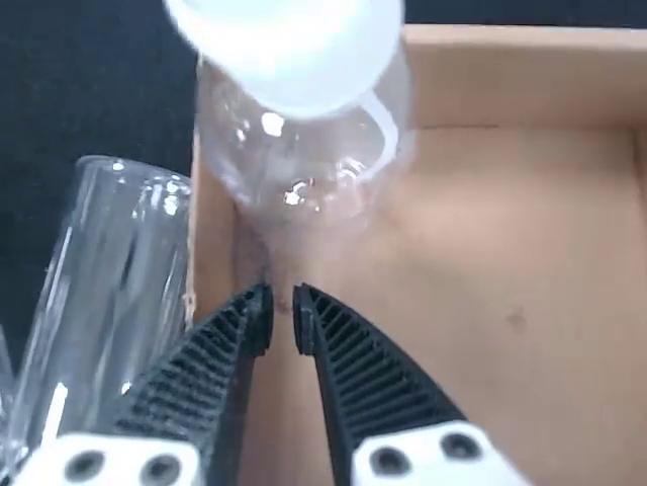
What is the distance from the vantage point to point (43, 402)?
0.504 feet

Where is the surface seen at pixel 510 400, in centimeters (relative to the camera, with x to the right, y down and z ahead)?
(6.7, 5.7, 16.2)

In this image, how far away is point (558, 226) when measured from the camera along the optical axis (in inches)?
6.65

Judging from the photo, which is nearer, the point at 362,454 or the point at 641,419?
the point at 362,454

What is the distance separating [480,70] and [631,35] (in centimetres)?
3.9

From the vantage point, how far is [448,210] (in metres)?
0.170

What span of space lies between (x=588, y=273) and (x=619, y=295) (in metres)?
0.013

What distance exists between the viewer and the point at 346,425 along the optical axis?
0.085 meters

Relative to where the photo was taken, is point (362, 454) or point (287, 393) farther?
point (287, 393)

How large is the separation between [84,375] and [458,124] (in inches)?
6.25

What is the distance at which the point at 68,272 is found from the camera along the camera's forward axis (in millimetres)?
160

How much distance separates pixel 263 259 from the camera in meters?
0.167

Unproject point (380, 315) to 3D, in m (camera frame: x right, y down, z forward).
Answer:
(0.023, 0.028, 0.166)

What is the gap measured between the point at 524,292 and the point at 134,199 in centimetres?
14.2

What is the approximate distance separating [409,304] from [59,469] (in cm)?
12.0

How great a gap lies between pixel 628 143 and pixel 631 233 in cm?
3.4

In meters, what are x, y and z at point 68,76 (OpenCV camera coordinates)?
(-0.090, -0.058, 0.166)

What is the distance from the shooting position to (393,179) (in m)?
0.172

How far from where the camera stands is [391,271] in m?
0.168

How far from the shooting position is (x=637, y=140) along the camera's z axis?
171 millimetres

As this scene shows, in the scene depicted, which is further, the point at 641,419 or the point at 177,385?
the point at 641,419
